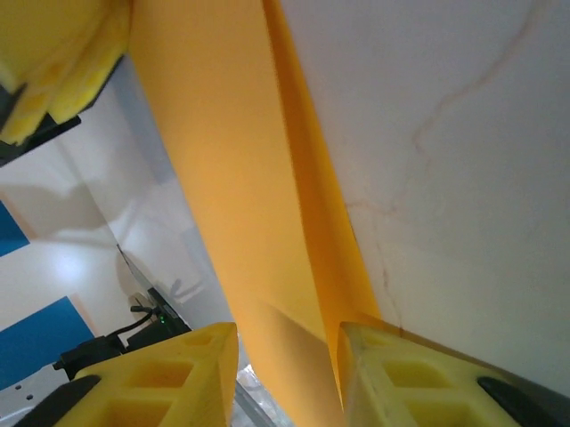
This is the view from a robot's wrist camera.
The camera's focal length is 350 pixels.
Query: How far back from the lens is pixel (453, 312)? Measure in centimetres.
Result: 6.9 centimetres
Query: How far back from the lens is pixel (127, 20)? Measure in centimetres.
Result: 12.1 centimetres
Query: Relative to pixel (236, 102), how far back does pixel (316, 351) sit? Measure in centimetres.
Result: 2.4 centimetres
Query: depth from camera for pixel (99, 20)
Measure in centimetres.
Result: 10.5 centimetres
